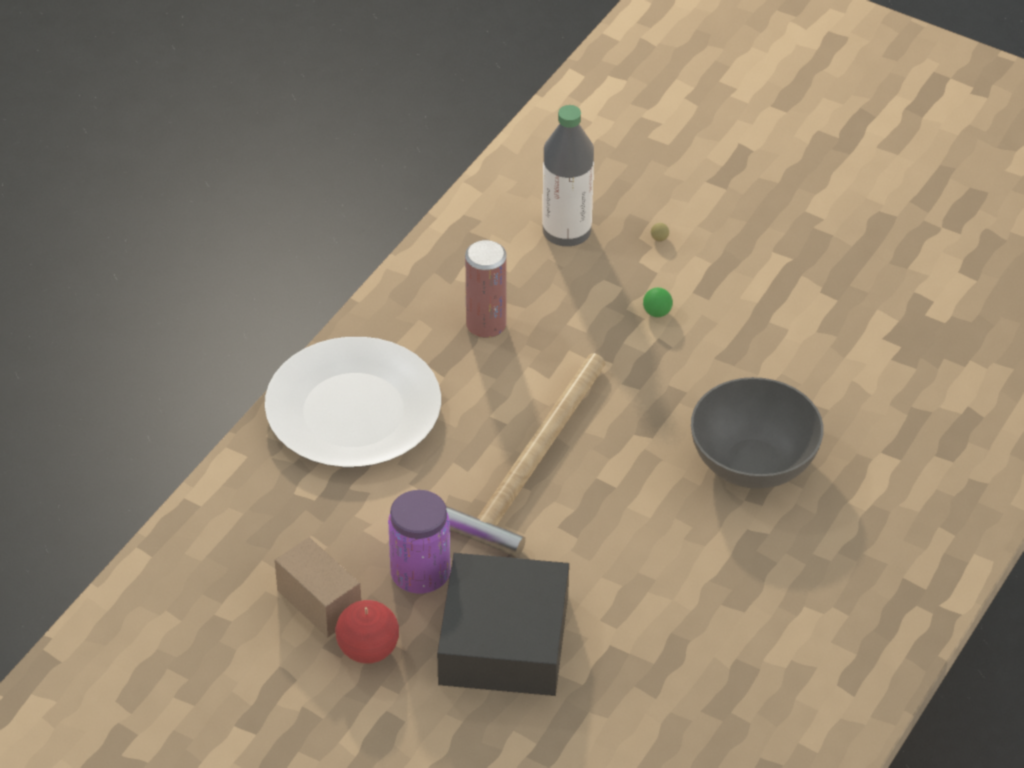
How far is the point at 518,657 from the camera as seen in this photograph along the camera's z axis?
3.227 metres

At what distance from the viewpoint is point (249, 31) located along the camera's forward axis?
5041 mm

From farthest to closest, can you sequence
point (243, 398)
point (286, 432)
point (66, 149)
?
point (66, 149)
point (243, 398)
point (286, 432)

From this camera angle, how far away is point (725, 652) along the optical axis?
3311 mm

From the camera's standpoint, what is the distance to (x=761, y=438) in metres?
3.535

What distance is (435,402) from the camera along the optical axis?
3554mm

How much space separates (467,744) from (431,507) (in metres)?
0.286

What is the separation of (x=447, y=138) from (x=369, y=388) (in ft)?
4.365

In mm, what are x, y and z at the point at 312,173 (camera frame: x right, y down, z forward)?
(-341, -360, 4788)

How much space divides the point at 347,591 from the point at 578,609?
0.281 metres

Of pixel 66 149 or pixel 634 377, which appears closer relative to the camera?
pixel 634 377

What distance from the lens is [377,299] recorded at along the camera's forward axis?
3.707 meters

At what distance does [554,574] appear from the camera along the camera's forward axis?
3.310m

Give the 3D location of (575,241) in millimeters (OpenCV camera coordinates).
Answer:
(86, -192, 3771)

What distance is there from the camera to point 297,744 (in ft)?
10.562

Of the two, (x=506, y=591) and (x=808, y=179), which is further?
(x=808, y=179)

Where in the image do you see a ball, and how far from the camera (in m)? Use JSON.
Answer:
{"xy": [657, 302], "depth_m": 3.657}

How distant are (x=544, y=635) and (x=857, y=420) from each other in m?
0.567
